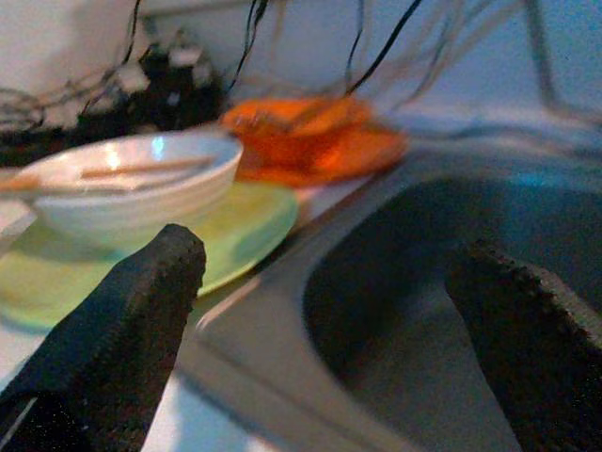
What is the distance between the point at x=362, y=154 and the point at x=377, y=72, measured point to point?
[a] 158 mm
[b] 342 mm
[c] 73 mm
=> a
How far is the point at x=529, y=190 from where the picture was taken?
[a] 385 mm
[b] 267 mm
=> a
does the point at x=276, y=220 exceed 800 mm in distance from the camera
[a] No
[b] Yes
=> a
